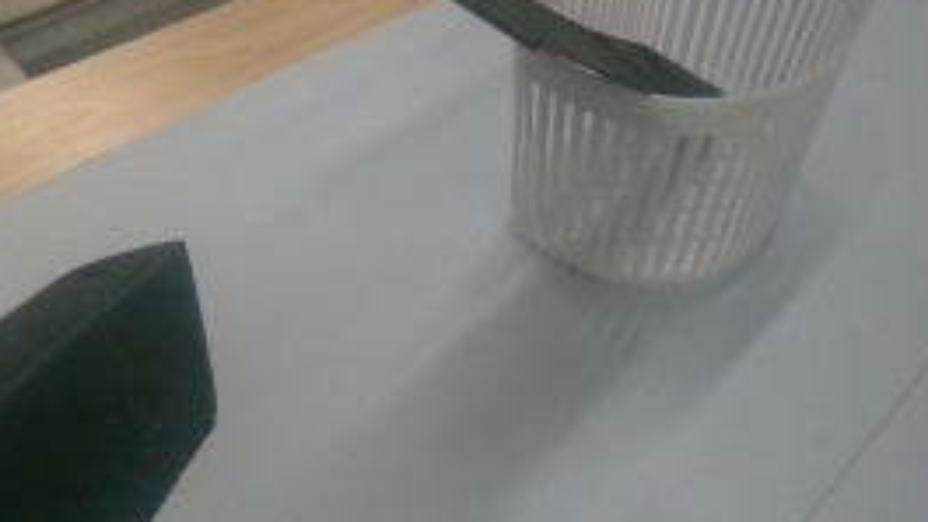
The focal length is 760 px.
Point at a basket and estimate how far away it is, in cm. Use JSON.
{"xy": [656, 173], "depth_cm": 23.3}
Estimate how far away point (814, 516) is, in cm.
23.9
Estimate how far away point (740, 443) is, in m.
0.25
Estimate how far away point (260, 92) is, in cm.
34.7
